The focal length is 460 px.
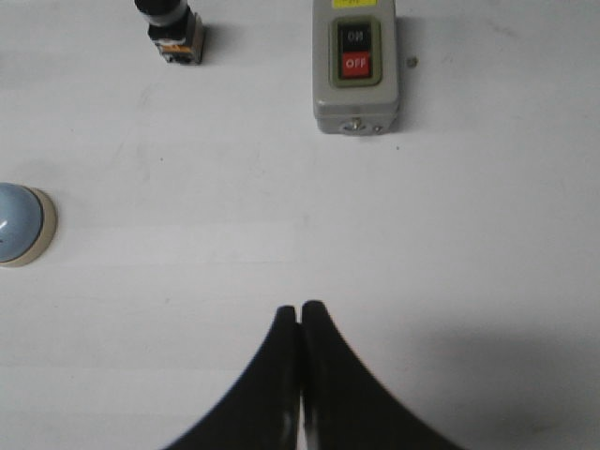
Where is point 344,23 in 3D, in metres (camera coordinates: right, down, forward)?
(0.032, -0.129, 0.316)

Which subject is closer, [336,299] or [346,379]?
[346,379]

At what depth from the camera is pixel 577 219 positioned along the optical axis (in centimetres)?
32.0

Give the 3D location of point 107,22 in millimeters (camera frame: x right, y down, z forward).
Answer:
(-160, -162, 394)

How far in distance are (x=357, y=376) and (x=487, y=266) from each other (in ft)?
0.872

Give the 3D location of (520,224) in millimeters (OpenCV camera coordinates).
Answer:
(155, 7, 323)

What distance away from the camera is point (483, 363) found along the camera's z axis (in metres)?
0.302

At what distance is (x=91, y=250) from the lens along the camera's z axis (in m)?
0.344

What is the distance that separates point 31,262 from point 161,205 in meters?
0.104

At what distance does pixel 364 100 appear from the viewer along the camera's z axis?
0.303 m

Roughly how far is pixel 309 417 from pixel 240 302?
0.777 feet

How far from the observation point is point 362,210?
1.100 feet

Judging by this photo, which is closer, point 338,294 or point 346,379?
point 346,379

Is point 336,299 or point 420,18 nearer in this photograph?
point 336,299

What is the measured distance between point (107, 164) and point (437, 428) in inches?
11.85

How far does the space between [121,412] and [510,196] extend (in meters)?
0.307

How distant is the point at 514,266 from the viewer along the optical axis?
316 mm

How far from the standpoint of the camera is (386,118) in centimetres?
32.2

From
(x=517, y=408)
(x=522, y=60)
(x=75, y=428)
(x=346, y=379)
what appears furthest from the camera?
(x=522, y=60)

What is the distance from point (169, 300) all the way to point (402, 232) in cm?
17.3

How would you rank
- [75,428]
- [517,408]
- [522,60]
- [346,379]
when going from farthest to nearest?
1. [522,60]
2. [75,428]
3. [517,408]
4. [346,379]

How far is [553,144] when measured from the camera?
33.5 cm

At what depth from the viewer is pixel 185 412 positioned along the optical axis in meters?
0.312
